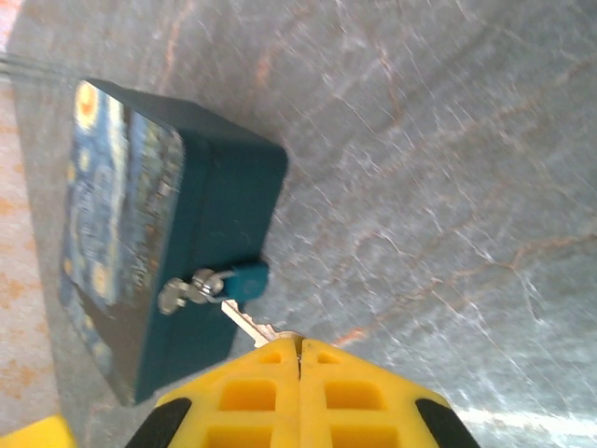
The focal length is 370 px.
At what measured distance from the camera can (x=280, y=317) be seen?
0.767 feet

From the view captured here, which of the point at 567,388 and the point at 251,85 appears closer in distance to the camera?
the point at 567,388

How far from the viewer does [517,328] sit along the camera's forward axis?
0.483ft

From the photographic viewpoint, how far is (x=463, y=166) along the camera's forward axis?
157 mm

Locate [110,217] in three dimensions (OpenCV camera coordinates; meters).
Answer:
(-0.112, -0.002, 0.212)

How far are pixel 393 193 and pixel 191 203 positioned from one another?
0.323ft

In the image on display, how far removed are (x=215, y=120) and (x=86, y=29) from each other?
28.9cm

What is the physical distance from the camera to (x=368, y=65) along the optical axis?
182 mm

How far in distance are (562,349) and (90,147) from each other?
0.861 feet

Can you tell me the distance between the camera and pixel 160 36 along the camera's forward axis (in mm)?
302

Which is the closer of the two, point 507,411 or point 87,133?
point 507,411

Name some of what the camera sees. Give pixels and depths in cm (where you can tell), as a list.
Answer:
- padlock (117, 233): 20.8 cm
- key (252, 327)
- table (448, 187): 16.1 cm

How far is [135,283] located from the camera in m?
0.196

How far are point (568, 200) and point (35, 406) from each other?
74.8 cm

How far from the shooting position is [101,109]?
0.690 feet

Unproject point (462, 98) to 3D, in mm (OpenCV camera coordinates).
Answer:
(69, -52, 155)

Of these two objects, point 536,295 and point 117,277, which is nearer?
point 536,295

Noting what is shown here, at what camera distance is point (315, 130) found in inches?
8.11
